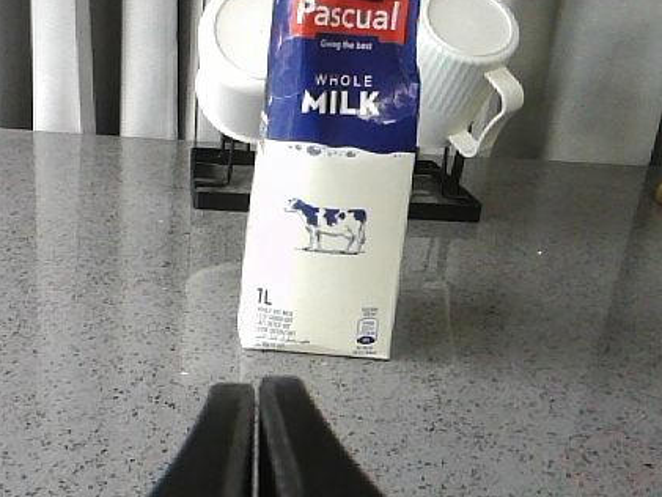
Give an estimate of the distance between the milk at (329, 161) and the spot at pixel (373, 353).
1) 0.607 m
2) 0.185 m
3) 0.102 m
4) 0.335 m
3
What's the distance from my viewpoint to the milk at (329, 161)?
1) 0.335 m
2) 2.447 m
3) 0.650 m
4) 1.261 m
1
Of the two, the spot at pixel (114, 143) and the spot at pixel (373, 353), which is closest to the camera?
1) the spot at pixel (373, 353)
2) the spot at pixel (114, 143)
1
